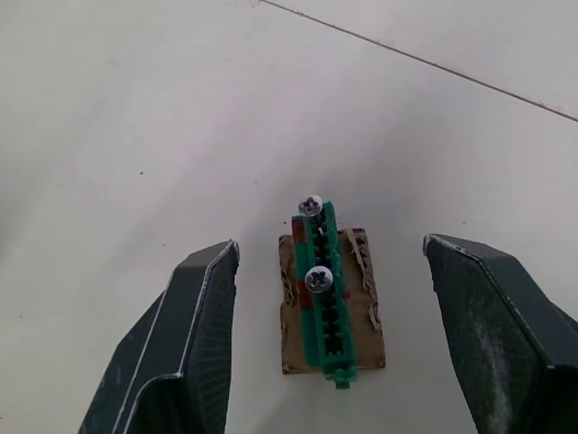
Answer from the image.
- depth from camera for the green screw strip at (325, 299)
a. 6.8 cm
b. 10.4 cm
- b
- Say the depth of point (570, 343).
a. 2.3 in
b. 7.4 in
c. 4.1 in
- a
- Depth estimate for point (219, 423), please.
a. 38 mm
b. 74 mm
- b
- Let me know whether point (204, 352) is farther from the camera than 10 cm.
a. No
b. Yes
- a
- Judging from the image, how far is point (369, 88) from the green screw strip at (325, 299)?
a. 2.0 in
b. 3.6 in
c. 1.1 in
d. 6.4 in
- b
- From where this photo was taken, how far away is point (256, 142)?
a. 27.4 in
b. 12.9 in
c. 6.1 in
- c
